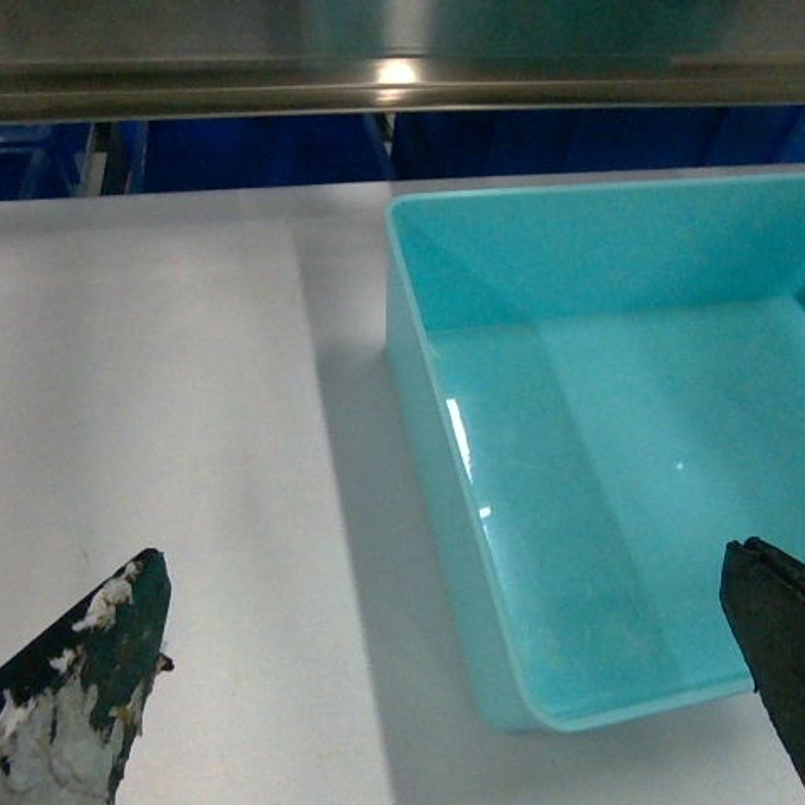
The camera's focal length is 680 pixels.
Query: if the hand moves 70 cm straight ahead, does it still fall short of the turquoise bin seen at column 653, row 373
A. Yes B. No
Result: B
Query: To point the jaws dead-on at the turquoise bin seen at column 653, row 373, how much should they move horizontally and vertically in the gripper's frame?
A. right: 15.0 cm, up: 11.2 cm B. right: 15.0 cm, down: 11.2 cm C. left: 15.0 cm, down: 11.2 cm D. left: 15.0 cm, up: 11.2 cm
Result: B
